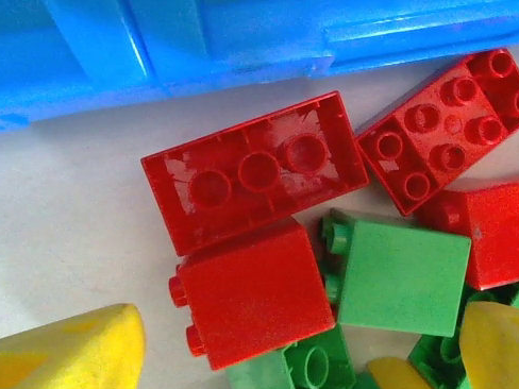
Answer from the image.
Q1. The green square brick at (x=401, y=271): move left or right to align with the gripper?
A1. Left

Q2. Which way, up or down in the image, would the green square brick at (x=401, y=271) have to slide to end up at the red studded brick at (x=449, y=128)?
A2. Up

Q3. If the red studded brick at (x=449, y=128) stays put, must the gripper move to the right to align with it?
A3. Yes

